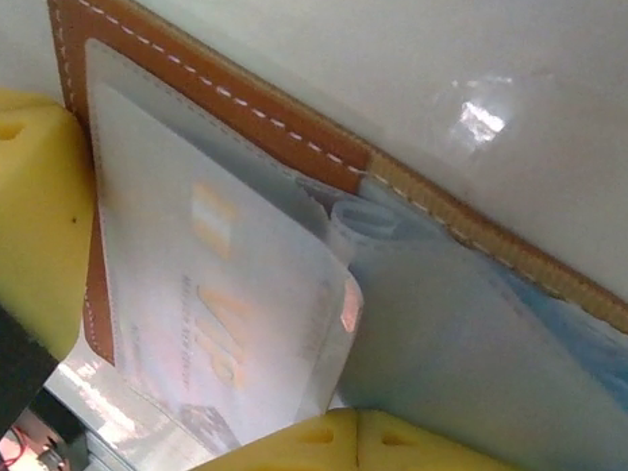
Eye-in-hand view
Camera distance of the spot at pixel (400, 139)? (in cm) Return JSON.
=> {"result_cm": 6}
How much farther away does the spot at pixel (234, 420) sit than the spot at pixel (544, 462)? (in cm) Return JSON.
=> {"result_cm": 5}
Calculate the distance from the spot at pixel (212, 379) to the spot at pixel (332, 108). (in cm) Return JSON.
=> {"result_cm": 7}
How far off is the spot at pixel (324, 41) from whoever took this picture? (in cm) Return JSON.
=> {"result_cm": 6}
Please determine whether the spot at pixel (332, 108) is closer to the camera than the spot at pixel (212, 379). Return JSON.
=> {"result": true}
Estimate how far from the lens the spot at pixel (538, 30) is. (in cm) Return JSON.
=> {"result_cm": 5}
Based on this photo, what's the distance between the spot at pixel (538, 30) and the spot at pixel (234, 420)? (in cm) Return JSON.
=> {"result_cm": 10}
